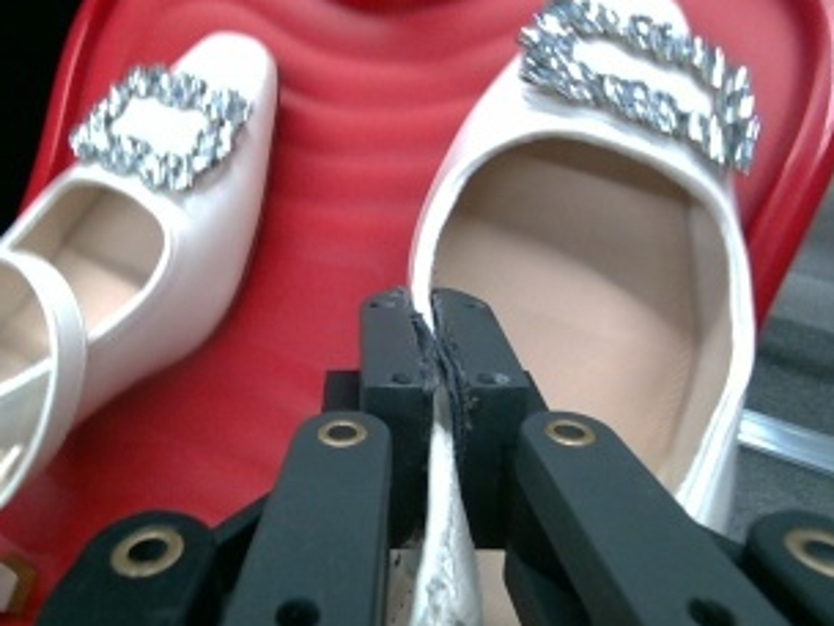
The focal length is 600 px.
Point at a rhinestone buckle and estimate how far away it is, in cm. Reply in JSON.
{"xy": [168, 171], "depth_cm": 17.6}
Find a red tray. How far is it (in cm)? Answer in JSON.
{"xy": [390, 48], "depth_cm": 20.7}
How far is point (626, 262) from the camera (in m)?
0.152
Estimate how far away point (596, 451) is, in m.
0.070
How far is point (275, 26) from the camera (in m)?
0.221
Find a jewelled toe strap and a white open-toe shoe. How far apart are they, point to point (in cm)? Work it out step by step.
Jewelled toe strap: pixel (722, 130), depth ≈ 13.5 cm
White open-toe shoe: pixel (48, 314), depth ≈ 15.0 cm
Offset across the image ≈ 16.7 cm
Depth offset = 15.0 - 13.5 = 1.5 cm
Straight-line distance = sqrt(offset across the image^2 + depth offset^2) = sqrt(16.7^2 + 1.5^2) = 16.8 cm
